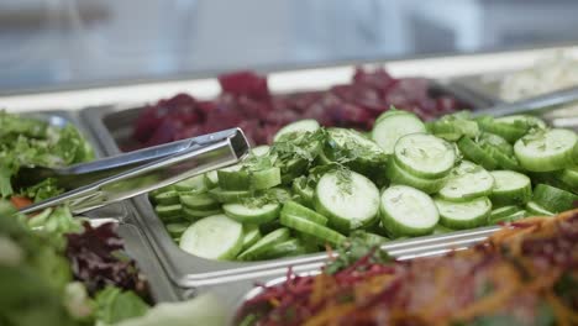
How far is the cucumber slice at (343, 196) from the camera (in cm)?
69.9
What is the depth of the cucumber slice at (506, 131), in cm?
82.3
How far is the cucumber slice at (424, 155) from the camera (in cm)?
73.4
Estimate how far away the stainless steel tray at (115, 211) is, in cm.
69.6
